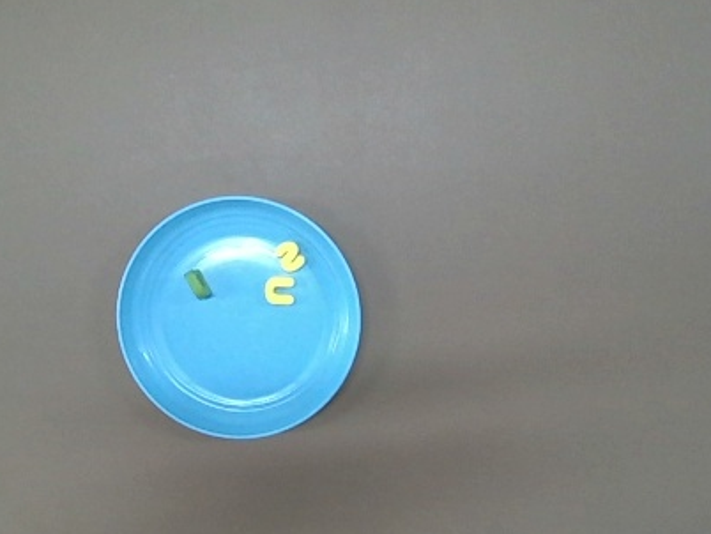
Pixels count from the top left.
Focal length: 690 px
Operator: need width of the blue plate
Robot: About 19.7 cm.
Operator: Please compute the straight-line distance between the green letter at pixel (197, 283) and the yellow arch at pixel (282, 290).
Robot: About 6.9 cm.
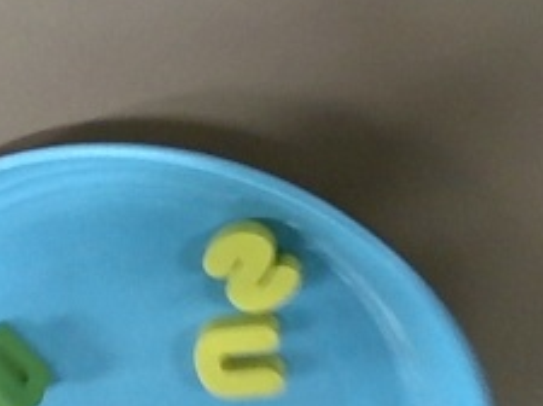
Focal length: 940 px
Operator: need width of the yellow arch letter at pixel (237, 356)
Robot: About 2.2 cm.
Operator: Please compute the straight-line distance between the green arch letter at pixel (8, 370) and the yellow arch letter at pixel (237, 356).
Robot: About 6.4 cm.
